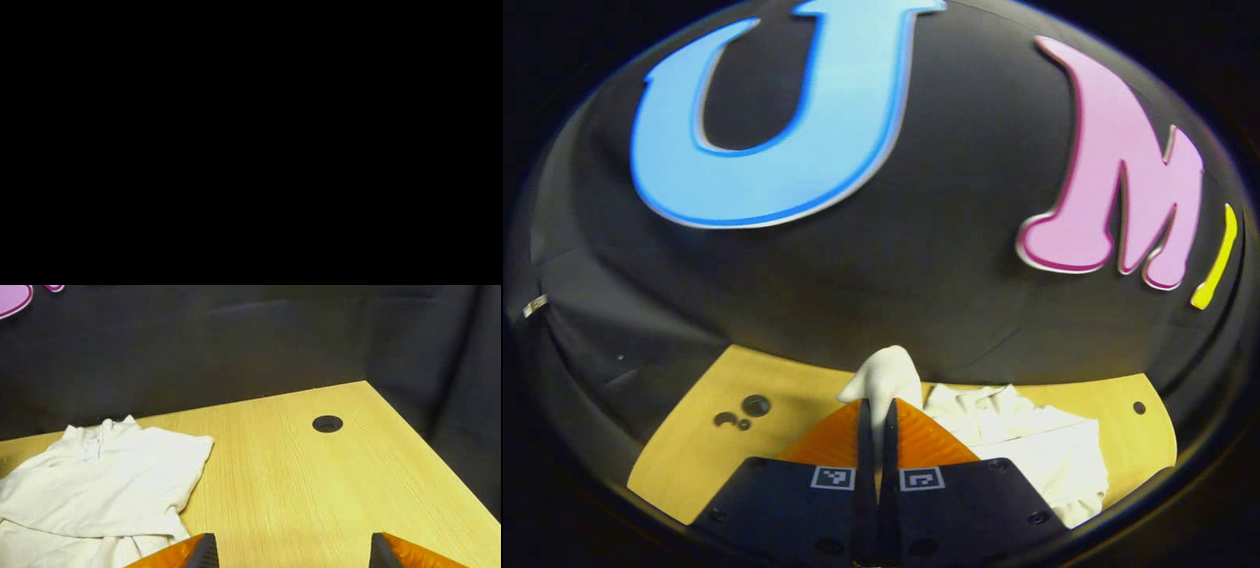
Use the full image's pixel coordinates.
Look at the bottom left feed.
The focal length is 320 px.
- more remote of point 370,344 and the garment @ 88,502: point 370,344
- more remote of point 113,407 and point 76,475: point 113,407
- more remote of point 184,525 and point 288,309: point 288,309
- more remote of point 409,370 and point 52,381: point 409,370
